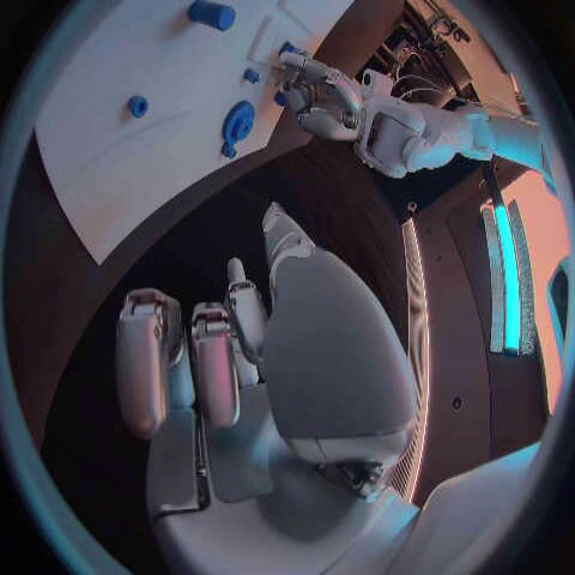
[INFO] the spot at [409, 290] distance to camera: 5 ft
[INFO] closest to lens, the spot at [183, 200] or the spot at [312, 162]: the spot at [183, 200]
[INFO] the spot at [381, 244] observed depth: 5 ft
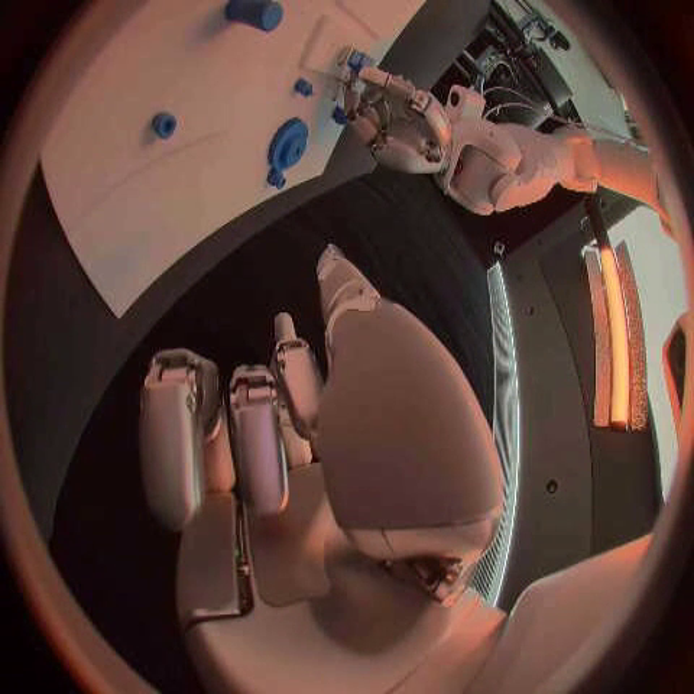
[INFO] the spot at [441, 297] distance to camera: 4 ft
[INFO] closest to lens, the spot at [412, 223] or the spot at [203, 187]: the spot at [203, 187]
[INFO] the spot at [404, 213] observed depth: 4 ft
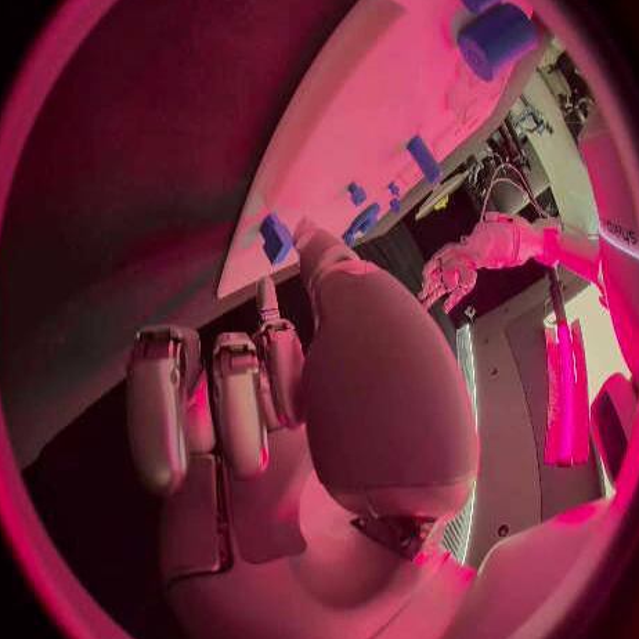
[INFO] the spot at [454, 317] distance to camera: 8 ft
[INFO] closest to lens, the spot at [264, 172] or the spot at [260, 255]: the spot at [264, 172]
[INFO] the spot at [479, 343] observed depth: 6 ft
